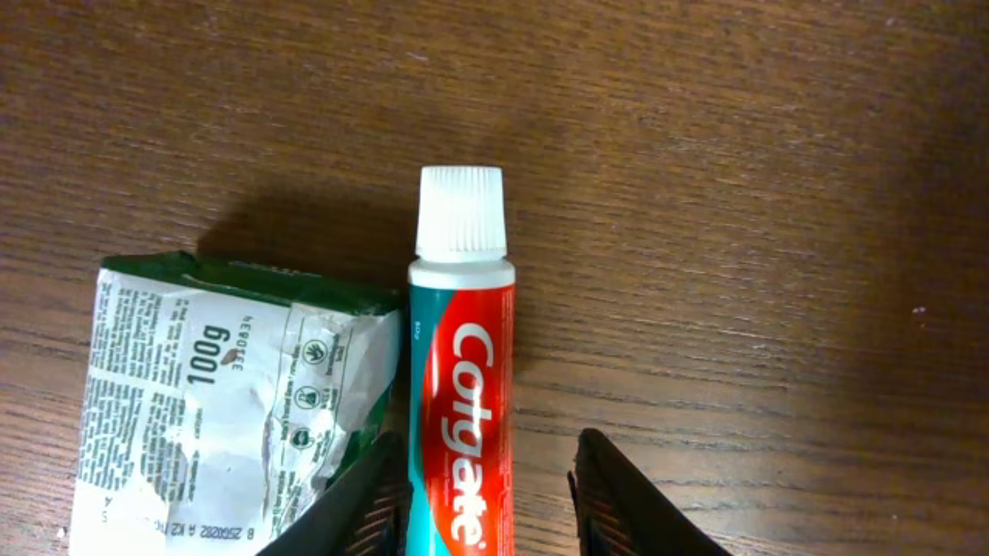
Q1. To center the green-white packet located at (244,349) on the gripper's axis, what sideways and vertical motion is required (meters)? Use signs: + is right and down.
A1. [-0.04, -0.02]

Q2. What is the full left/right, up/down, forward/back move of the jaws toward the toothpaste tube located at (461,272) (meters)? Use signs: + is right and down and forward.
A2. [-0.01, -0.03, +0.01]

